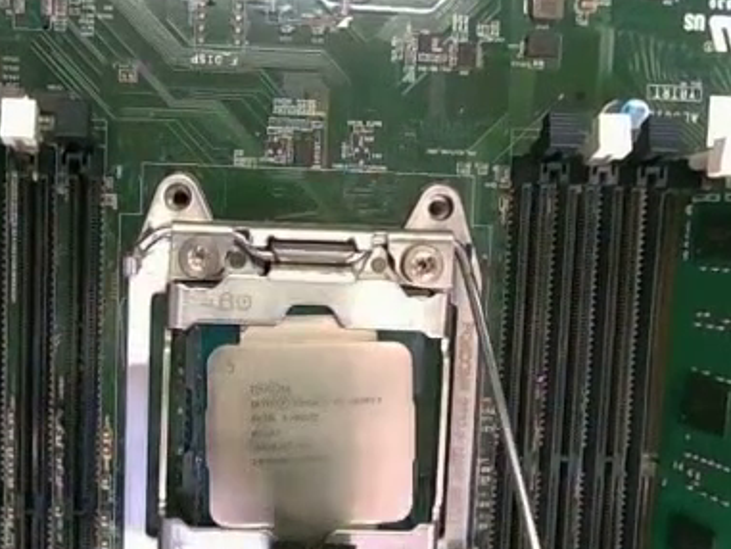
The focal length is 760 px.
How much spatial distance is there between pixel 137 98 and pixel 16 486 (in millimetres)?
86

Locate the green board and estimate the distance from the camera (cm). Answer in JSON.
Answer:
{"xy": [294, 66], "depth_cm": 16.1}

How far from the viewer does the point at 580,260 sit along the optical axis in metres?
0.171

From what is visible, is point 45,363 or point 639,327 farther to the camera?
point 639,327

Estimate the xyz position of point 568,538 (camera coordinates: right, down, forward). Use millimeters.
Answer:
(45, 59, 175)

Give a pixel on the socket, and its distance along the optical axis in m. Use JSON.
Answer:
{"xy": [164, 215], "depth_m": 0.156}

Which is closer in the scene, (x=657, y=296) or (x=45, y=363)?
(x=45, y=363)

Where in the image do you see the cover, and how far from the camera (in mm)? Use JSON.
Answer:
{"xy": [154, 429], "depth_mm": 158}

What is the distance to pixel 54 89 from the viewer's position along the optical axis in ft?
0.497

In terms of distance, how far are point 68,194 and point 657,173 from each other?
119 mm

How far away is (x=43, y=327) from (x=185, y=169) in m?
0.044

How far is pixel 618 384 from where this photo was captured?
6.85 inches

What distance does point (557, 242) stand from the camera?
0.562ft

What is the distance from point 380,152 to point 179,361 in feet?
0.202

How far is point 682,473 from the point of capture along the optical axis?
0.167m

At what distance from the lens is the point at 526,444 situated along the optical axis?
0.566 feet

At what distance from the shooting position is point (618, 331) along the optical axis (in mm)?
174

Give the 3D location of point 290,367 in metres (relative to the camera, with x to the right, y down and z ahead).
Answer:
(-0.016, 0.019, 0.156)

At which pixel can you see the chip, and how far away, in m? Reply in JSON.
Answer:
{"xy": [304, 432], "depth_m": 0.157}

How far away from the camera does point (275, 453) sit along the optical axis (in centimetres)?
15.7
